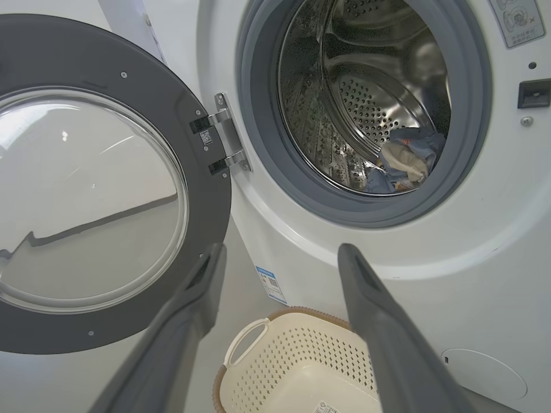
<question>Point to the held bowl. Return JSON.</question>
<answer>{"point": null}</answer>
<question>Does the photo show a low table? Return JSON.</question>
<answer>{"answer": false}</answer>
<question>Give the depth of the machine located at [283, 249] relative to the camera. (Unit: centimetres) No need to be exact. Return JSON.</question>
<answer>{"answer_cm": 52}</answer>
